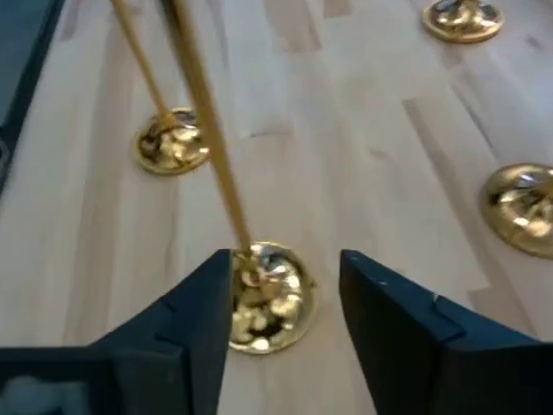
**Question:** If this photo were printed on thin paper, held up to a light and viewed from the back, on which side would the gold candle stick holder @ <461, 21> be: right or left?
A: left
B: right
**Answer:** A

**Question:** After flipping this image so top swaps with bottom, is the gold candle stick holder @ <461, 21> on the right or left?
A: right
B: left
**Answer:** A

